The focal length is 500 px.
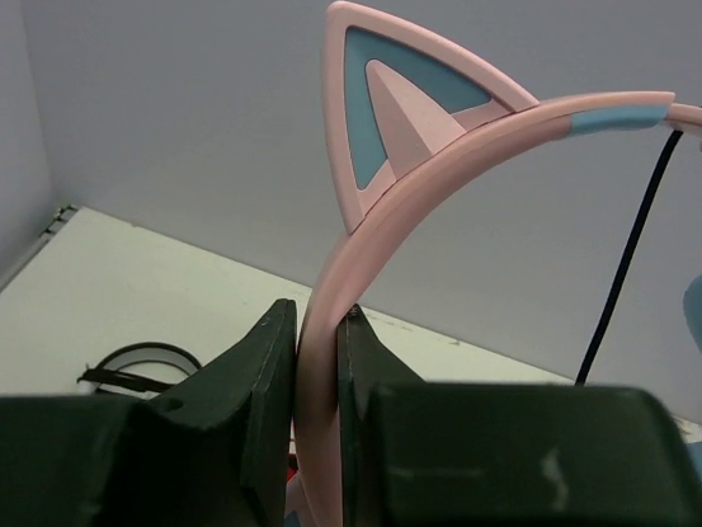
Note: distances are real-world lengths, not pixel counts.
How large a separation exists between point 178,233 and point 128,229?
0.265 feet

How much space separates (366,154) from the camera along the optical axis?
0.117 metres

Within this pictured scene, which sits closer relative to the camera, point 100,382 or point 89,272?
point 100,382

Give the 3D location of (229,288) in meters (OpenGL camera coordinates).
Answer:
(-0.190, -0.039, -0.767)

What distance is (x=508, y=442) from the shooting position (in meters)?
0.033

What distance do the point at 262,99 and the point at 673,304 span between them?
60.6cm

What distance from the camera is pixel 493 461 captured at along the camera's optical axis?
0.032 metres

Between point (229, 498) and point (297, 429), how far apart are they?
6.9 cm

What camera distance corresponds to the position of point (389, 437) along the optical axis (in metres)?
0.033

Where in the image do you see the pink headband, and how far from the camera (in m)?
(434, 156), 0.116 m

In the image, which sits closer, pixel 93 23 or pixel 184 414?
pixel 184 414

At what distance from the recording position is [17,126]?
2.065ft

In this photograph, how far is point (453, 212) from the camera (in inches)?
25.59

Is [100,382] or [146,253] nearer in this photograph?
[100,382]

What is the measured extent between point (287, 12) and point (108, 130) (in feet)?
1.060

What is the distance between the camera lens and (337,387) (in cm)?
12.7

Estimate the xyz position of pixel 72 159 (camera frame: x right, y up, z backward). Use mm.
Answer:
(-416, 156, -722)

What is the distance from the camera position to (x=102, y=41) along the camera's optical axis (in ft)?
1.893
